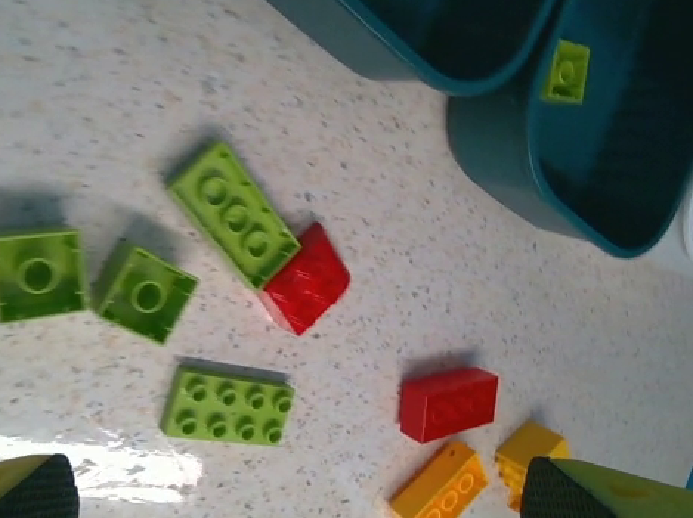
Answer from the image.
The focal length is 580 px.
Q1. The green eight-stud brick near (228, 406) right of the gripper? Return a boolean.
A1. false

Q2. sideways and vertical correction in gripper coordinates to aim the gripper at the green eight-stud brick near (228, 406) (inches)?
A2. left: 1.3 inches; down: 4.2 inches

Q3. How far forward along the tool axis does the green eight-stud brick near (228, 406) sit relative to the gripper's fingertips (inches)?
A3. 5.8 inches

